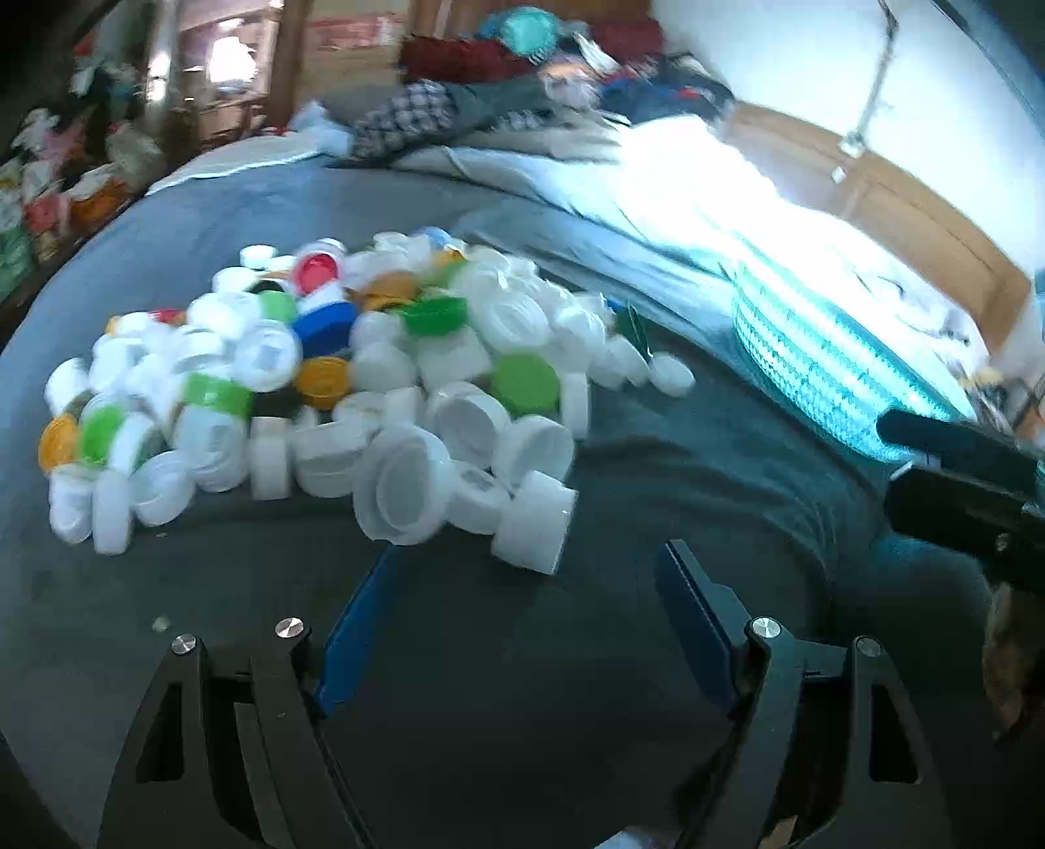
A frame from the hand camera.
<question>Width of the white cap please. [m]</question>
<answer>0.023 m</answer>
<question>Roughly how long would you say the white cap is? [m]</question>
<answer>0.033 m</answer>
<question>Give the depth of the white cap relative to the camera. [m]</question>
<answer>0.128 m</answer>
